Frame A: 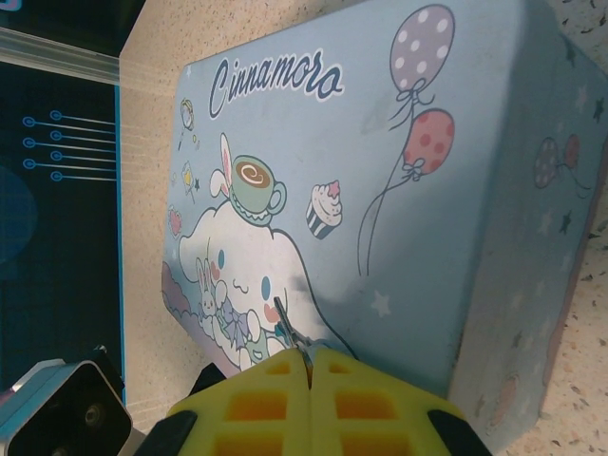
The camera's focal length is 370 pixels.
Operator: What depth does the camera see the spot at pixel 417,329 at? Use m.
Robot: 0.075 m.
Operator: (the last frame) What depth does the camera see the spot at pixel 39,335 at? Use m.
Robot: 0.624 m.
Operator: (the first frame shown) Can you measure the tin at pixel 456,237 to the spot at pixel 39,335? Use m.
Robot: 0.754 m.
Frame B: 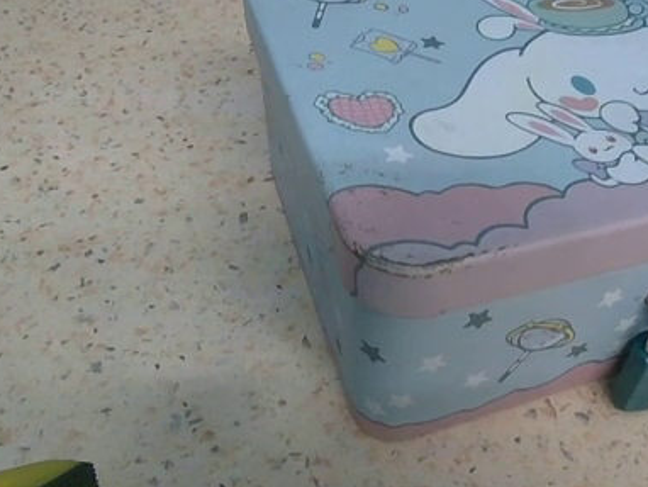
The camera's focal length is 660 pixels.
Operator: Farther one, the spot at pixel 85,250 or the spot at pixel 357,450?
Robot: The spot at pixel 85,250.
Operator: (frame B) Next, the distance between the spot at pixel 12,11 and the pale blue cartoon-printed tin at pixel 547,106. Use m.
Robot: 0.282 m.
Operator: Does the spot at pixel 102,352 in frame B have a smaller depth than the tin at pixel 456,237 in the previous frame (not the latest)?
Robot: No.
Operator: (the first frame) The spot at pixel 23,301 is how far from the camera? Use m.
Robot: 0.614 m.
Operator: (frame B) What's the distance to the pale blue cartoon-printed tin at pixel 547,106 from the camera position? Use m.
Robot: 0.157 m.
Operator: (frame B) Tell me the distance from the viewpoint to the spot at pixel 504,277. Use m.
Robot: 0.132 m.
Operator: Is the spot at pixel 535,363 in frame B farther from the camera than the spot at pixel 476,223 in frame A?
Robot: Yes.
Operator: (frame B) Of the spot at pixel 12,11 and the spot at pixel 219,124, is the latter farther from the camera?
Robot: No.
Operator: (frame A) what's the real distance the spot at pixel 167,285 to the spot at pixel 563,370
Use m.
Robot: 0.178 m.
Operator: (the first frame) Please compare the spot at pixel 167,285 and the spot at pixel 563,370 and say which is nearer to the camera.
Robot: The spot at pixel 563,370.
